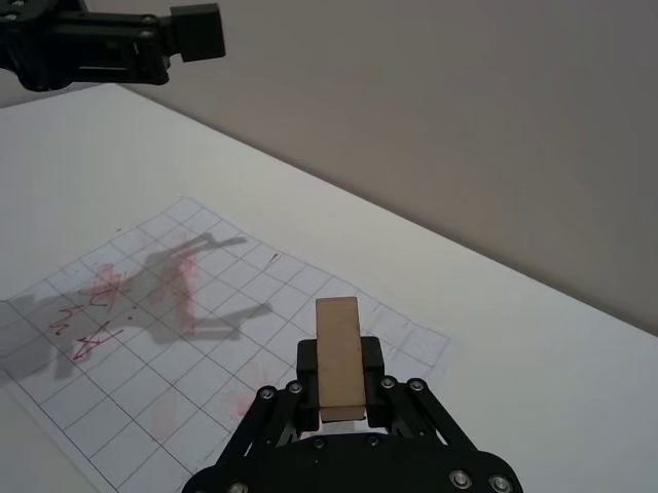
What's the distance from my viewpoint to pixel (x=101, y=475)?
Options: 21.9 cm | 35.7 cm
21.9 cm
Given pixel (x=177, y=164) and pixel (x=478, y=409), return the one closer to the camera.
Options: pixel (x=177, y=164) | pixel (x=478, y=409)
pixel (x=478, y=409)
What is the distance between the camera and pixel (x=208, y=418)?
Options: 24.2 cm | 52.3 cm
24.2 cm
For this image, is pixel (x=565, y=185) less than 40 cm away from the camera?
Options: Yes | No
Yes
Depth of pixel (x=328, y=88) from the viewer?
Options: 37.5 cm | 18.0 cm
37.5 cm
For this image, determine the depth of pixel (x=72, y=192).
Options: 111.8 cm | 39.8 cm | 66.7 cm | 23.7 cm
39.8 cm
